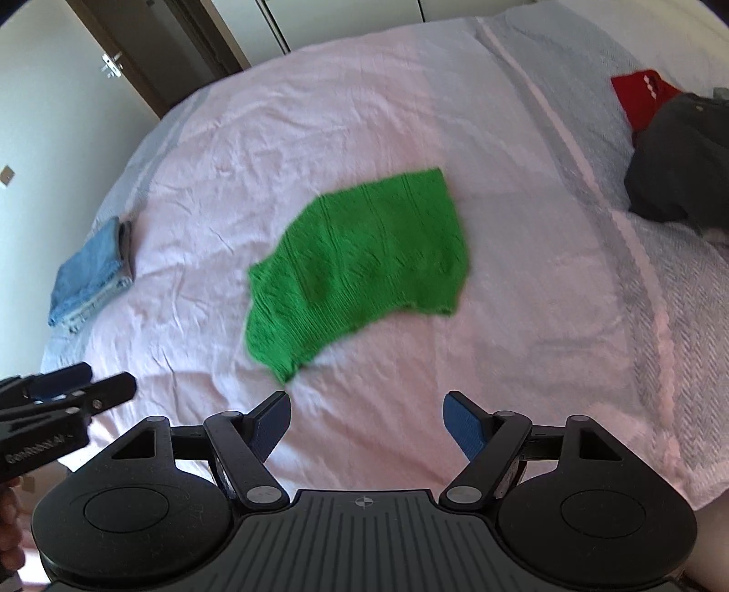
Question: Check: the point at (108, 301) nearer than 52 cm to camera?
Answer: No

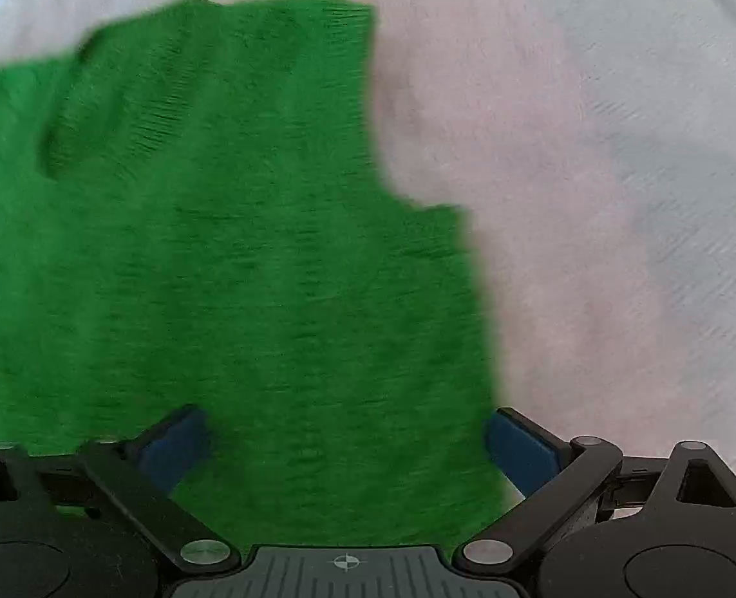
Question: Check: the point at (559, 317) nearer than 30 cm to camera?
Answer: Yes

